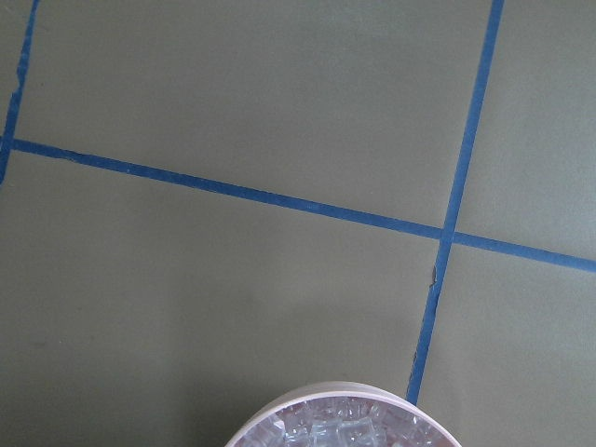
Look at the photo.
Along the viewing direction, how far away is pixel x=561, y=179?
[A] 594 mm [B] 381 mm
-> [B] 381 mm
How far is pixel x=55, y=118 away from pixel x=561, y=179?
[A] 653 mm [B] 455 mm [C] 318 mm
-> [B] 455 mm
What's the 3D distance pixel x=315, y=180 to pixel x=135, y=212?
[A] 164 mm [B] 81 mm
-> [A] 164 mm
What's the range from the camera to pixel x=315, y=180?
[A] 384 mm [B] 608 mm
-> [A] 384 mm
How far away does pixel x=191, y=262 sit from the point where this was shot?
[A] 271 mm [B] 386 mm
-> [B] 386 mm
